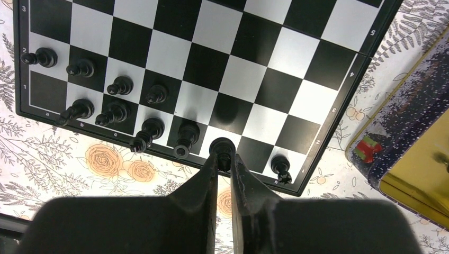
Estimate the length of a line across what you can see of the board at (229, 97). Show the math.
Real size ≈ 29.0 cm
Edge pixels: (17, 97), (350, 97)
Size in pixels = 350 - 17 = 333 px
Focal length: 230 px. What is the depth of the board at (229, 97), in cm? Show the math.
Distance from the camera = focal length × real size / size in pixels = 230 × 29.0 / 333 = 20.0 cm
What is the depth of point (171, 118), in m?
0.20
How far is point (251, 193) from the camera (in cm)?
8.0
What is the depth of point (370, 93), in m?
0.21
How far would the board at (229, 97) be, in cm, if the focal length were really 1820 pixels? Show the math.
Distance from the camera = focal length × real size / size in pixels = 1820 × 29.0 / 333 = 158.5 cm
